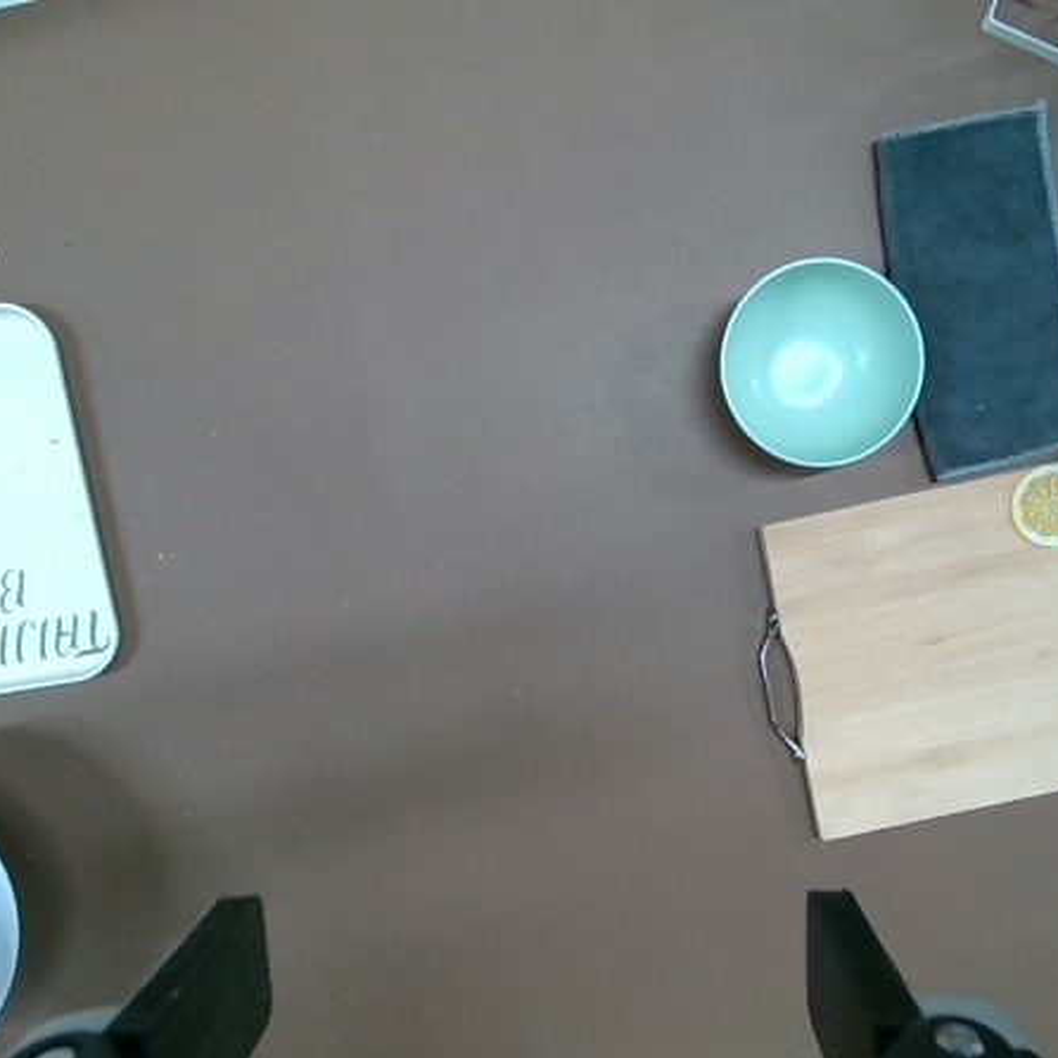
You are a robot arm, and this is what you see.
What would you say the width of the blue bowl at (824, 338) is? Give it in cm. Around 13.1 cm.
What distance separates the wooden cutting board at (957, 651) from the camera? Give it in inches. Around 25.8 in.
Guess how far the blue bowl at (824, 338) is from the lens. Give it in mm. Around 628 mm.
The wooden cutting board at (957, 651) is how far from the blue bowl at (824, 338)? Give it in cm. Around 24.1 cm.
